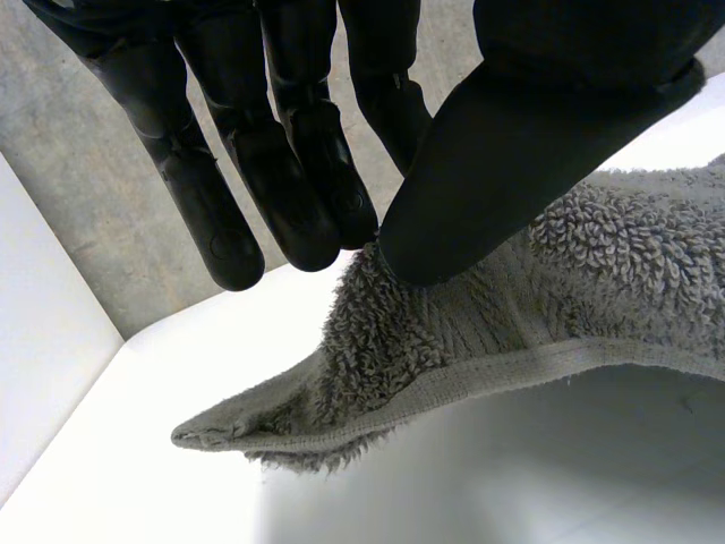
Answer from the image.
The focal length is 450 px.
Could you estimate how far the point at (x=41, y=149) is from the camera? 0.559 m
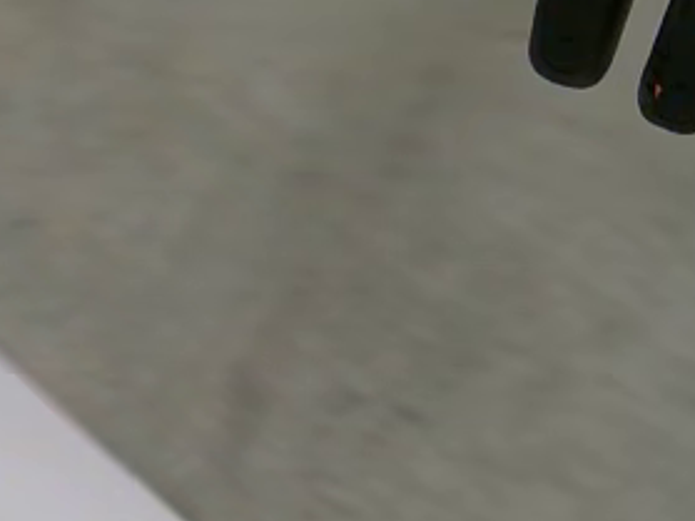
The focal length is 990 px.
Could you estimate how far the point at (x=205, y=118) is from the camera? 0.728 m
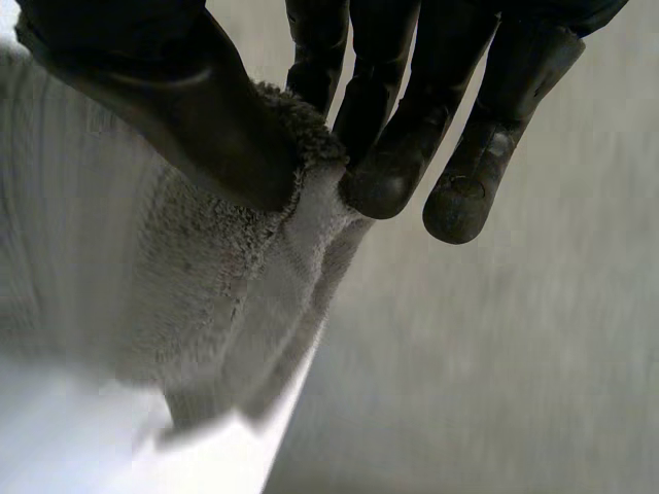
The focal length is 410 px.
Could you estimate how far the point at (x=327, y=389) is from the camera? 0.726 m
